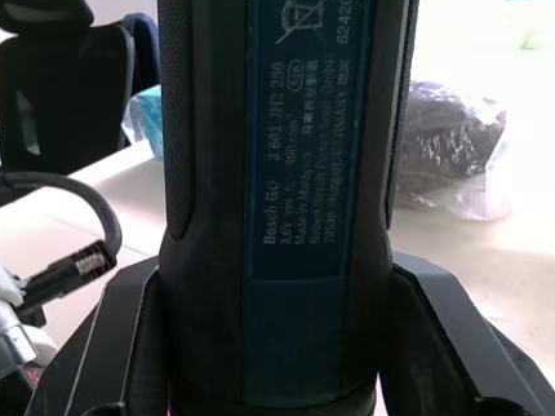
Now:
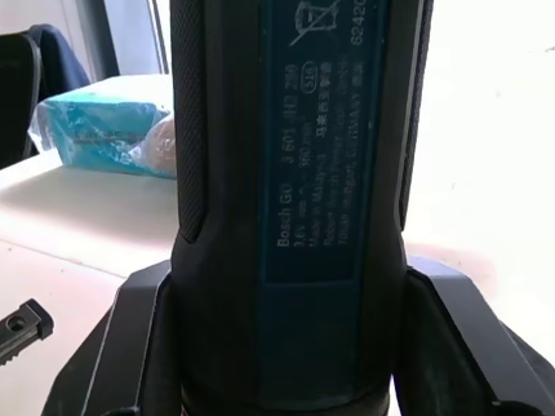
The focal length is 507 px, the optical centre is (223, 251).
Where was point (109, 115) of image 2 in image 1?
hidden
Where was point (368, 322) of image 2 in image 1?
on the gripper
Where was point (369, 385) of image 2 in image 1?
on the gripper
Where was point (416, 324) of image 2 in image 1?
on the gripper
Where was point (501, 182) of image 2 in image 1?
out of view
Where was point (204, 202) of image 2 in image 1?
on the gripper
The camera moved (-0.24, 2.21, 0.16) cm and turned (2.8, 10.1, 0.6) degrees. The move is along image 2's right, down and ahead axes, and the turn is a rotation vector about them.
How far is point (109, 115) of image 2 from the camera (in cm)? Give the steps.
Match in image 1: hidden, so can't triangulate
Depth ≈ 59.6 cm
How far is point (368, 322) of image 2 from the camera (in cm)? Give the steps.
Match in image 1: it moves with the camera, so can't triangulate
Depth ≈ 7.4 cm
